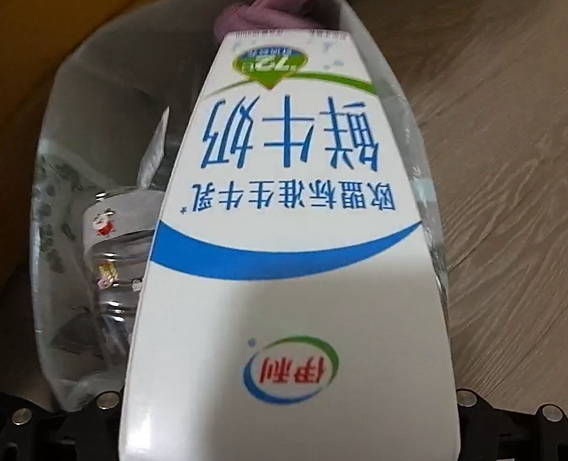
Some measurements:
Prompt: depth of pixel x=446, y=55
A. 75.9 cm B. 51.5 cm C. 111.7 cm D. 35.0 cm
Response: D. 35.0 cm

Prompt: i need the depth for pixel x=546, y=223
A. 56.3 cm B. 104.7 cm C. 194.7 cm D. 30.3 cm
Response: D. 30.3 cm

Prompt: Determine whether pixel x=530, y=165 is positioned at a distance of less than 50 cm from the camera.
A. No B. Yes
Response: B. Yes

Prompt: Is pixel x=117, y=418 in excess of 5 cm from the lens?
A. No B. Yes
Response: B. Yes

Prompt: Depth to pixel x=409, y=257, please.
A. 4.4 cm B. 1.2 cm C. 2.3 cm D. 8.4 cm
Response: D. 8.4 cm

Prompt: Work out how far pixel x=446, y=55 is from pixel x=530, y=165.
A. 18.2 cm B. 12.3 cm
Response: A. 18.2 cm

